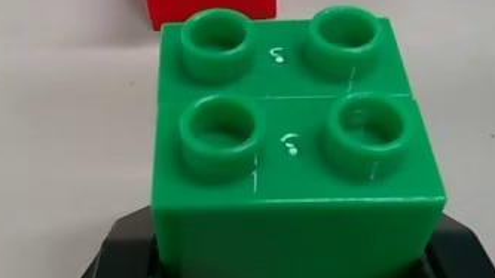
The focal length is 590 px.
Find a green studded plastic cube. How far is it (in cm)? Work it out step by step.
Location: (296, 177)
Edge pixels: (157, 152), (430, 147)
Size in pixels = √((430 − 157)² + (152 − 147)²) = 273 px
Actual size ≈ 3.4 cm
Distance = focal length × actual size / size in pixels = 590 × 3.4 / 273 = 7.3 cm
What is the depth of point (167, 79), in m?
0.082
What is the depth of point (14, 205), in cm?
11.3
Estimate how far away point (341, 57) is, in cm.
7.9
